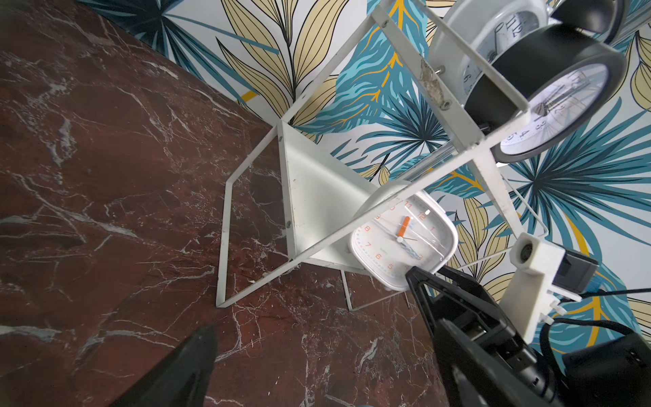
Should you shift left or right to be lined up with the white clock at <408, 238>? Reply in plain English.
With the gripper as reference, the white clock at <408, 238> sits to the right.
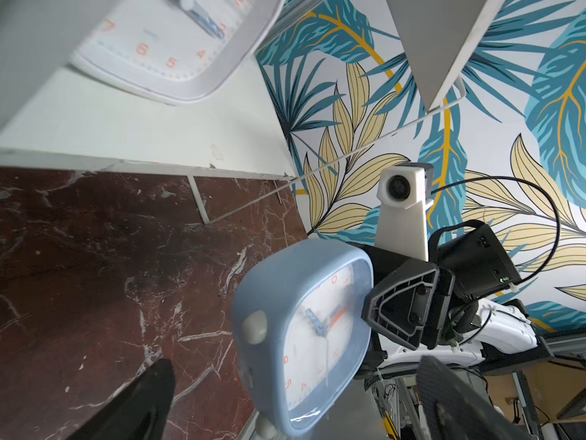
Should you shift left or right to be lined up with the white clock at <164, 49>? Reply in plain English.
With the gripper as reference, the white clock at <164, 49> sits to the left.
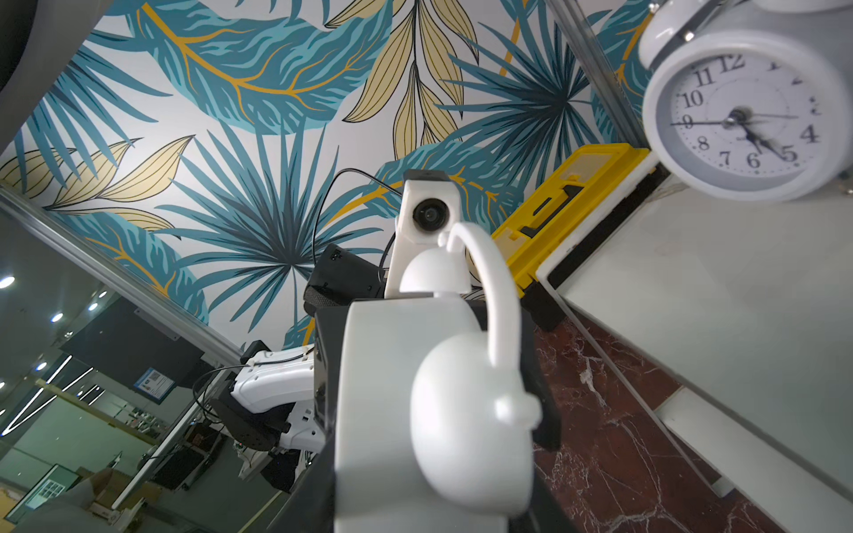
Should you shift left or right to be lined up with the white clock? Reply in plain English.
With the gripper as reference, the white clock sits to the right.
